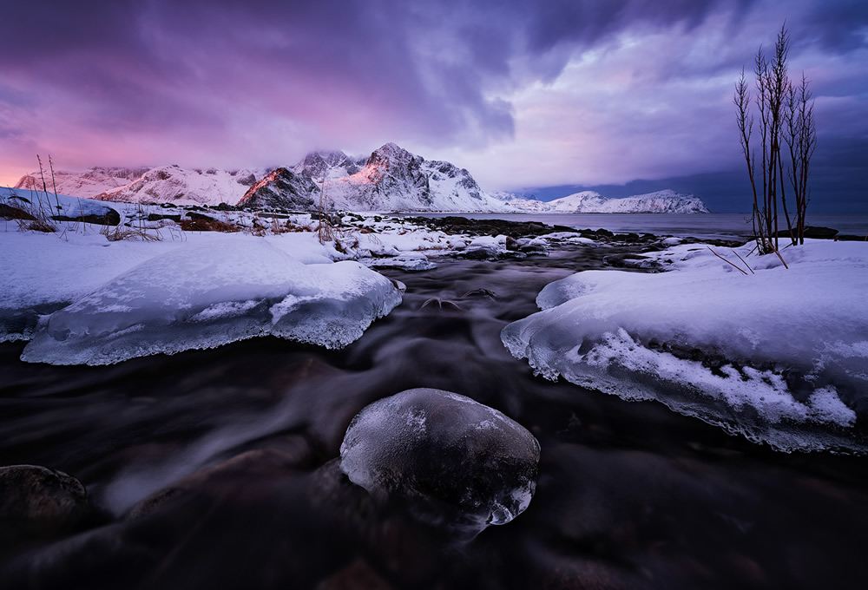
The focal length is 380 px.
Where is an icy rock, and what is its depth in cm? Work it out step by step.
Location: (213, 304)
Endpoints: (34, 336), (391, 284)
Span in the image = √((391 - 34)² + (336 - 284)²) = 361 px
Actual span ≈ 135.0 cm
Distance = focal length · actual span / span in the image = 380 · 135.0 / 361 = 142.1 cm
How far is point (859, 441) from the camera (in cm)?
133.8
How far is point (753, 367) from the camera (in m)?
1.354
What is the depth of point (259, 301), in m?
1.438
